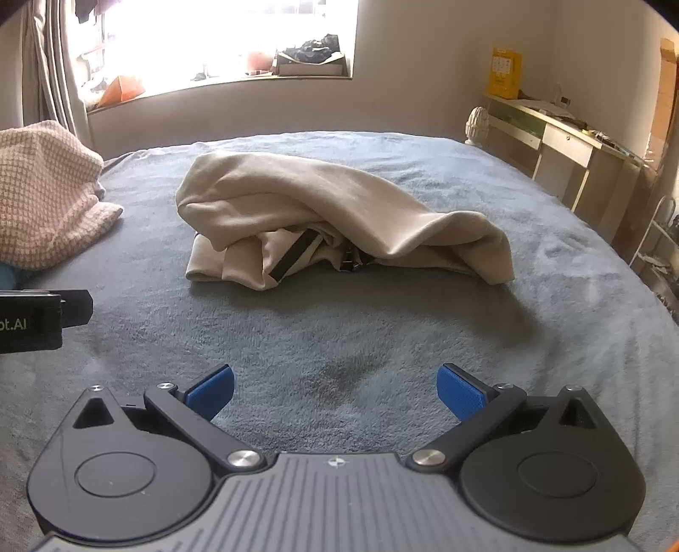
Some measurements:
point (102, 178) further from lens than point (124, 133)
nope
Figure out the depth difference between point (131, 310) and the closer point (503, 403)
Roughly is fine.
23 cm.
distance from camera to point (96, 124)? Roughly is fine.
Roughly 112 cm.
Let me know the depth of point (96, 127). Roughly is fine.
The camera is 112 cm from point (96, 127).
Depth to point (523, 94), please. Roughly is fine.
Its depth is about 121 cm.
